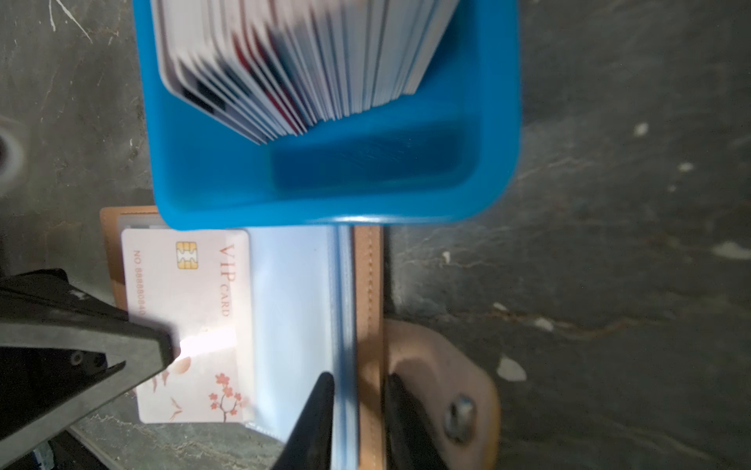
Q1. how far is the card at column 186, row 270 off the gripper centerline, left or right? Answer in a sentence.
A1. The side-to-side move that centers the gripper on the card at column 186, row 270 is 3 inches left.

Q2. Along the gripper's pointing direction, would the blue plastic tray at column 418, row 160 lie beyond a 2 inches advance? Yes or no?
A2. No.

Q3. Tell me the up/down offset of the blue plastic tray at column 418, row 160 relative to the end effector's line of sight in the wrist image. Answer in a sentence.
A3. On the wrist cam picture, the blue plastic tray at column 418, row 160 is away from where the fingers aim, vertically, by 3 inches up.

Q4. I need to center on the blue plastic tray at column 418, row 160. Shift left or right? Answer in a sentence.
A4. To grasp the blue plastic tray at column 418, row 160, the jaws have to slide right.

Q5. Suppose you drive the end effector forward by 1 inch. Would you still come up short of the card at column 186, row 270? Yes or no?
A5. Yes.

